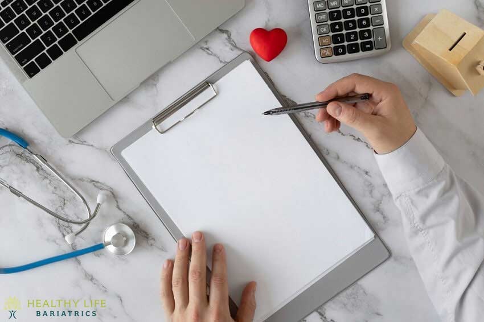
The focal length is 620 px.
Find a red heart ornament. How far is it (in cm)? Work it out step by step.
Position in the image: (268, 42)
Endpoints: (250, 42), (287, 42)
Size in pixels = 287 - 250 = 37 px
Real size ≈ 4.8 cm
Distance = focal length × real size / size in pixels = 620 × 4.8 / 37 = 80.4 cm
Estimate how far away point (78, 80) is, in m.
0.814
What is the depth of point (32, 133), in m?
0.853
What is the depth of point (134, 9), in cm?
81.4
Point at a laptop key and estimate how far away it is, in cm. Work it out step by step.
Position in the image: (30, 52)
Endpoints: (18, 61), (41, 43)
Size in pixels = √((41 - 18)² + (61 - 43)²) = 29 px
Real size ≈ 3.9 cm
Distance = focal length × real size / size in pixels = 620 × 3.9 / 29 = 83.4 cm
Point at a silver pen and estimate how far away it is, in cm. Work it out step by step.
Position in the image: (316, 105)
Endpoints: (262, 113), (369, 96)
Size in pixels = √((369 - 262)² + (113 - 96)²) = 108 px
Real size ≈ 13.9 cm
Distance = focal length × real size / size in pixels = 620 × 13.9 / 108 = 79.8 cm
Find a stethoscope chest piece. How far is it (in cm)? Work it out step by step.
Position in the image: (119, 239)
Endpoints: (107, 228), (132, 251)
Size in pixels = √((132 - 107)² + (251 - 228)²) = 34 px
Real size ≈ 4.7 cm
Distance = focal length × real size / size in pixels = 620 × 4.7 / 34 = 85.7 cm
